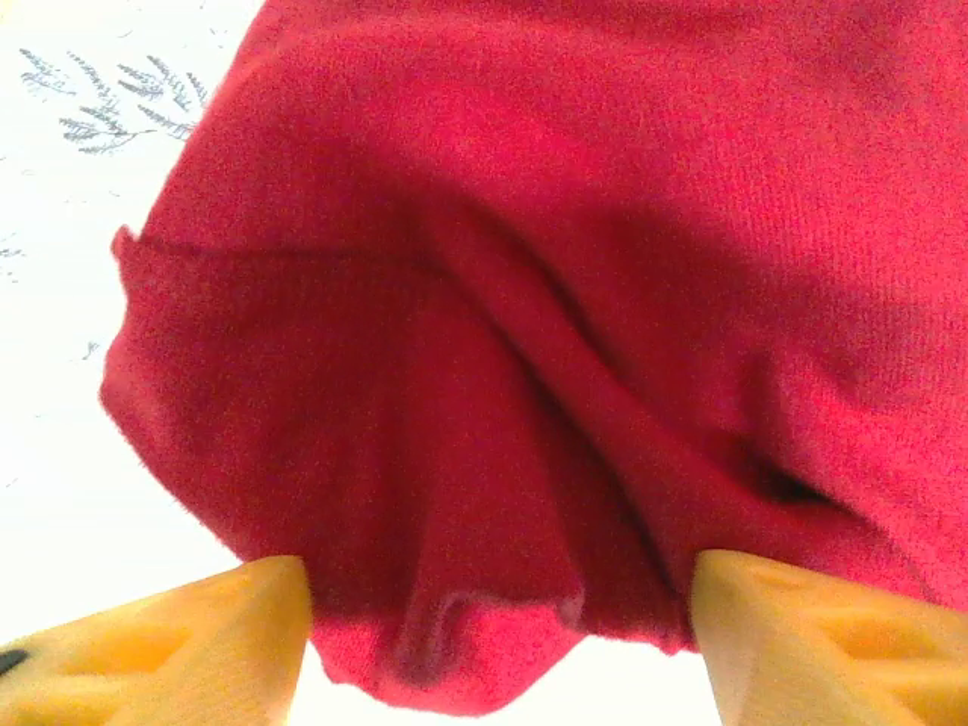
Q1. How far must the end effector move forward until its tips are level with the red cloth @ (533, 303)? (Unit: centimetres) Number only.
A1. 2.7

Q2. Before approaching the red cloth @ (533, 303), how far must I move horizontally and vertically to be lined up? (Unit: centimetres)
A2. right 0.6; up 3.7

